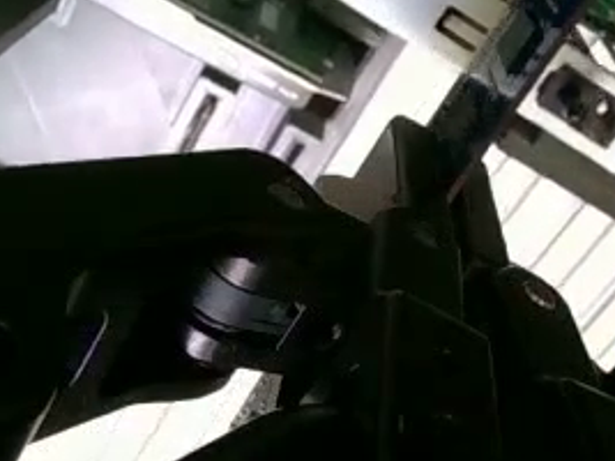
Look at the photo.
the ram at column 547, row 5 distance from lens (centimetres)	13.3
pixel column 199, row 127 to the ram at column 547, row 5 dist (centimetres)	22.8
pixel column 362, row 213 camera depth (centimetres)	13.0
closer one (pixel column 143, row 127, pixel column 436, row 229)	pixel column 436, row 229
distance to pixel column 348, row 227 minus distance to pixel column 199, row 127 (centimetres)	-23.0
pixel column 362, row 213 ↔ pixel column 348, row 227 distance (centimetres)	1.2
